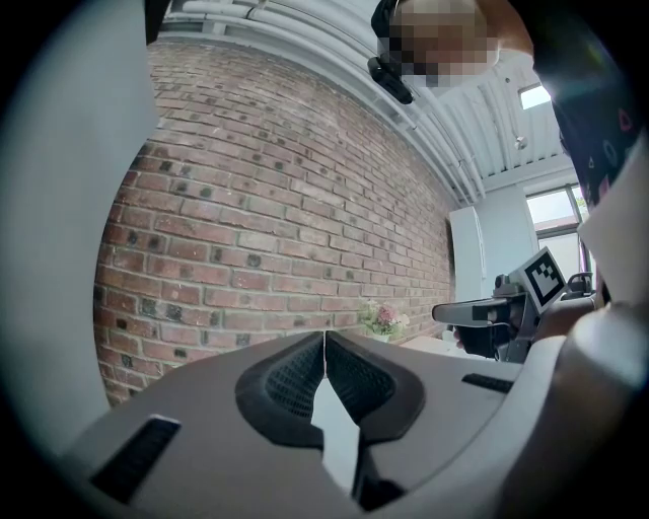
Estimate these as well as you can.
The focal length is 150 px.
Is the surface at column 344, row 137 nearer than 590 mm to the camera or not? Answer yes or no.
No
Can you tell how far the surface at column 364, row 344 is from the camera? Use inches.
3.1 in
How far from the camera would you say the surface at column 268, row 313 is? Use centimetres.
44.9 cm
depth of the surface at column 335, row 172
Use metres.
0.660 m
